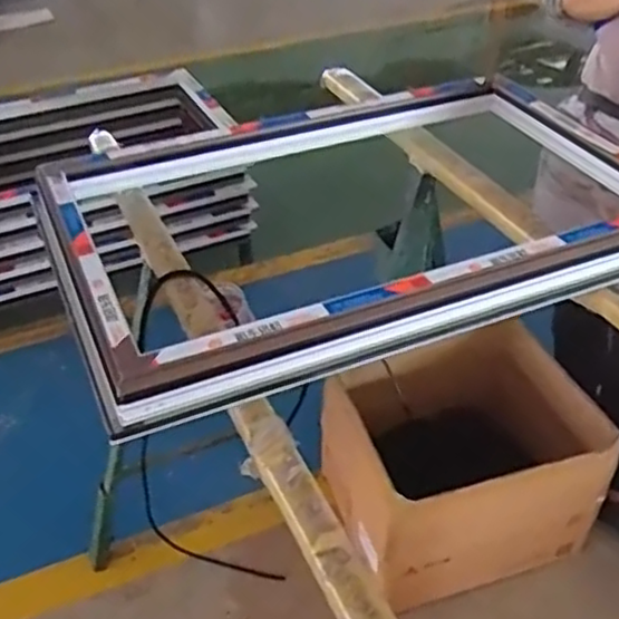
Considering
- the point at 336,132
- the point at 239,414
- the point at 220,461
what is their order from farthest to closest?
the point at 220,461 > the point at 336,132 > the point at 239,414

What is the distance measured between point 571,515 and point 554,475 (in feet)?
0.631

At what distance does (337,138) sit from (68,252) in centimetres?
69.5

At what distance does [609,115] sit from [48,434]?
162.0 cm

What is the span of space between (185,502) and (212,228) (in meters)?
1.022

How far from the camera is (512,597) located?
1.628 meters

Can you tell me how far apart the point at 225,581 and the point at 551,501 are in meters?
0.749

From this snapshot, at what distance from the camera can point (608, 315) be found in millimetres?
1112

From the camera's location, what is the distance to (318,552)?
0.761 m

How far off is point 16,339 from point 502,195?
5.584 ft

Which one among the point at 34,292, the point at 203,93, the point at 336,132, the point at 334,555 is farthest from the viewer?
the point at 203,93

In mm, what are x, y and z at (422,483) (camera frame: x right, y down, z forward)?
(249, 386, 1623)

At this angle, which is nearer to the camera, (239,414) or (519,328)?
(239,414)

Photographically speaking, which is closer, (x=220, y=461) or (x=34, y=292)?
(x=220, y=461)

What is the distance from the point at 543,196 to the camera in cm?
162.9

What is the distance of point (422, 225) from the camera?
5.397 ft

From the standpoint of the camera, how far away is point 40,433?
206.5cm

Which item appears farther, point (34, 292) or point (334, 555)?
point (34, 292)

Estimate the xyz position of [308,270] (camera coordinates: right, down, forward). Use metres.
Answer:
(-0.005, -0.138, 2.624)

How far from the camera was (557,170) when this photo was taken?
156.4 cm

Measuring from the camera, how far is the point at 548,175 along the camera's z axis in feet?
5.218

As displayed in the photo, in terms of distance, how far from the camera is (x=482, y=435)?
1.615m

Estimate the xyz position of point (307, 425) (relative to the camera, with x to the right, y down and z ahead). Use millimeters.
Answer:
(-6, 276, 1743)
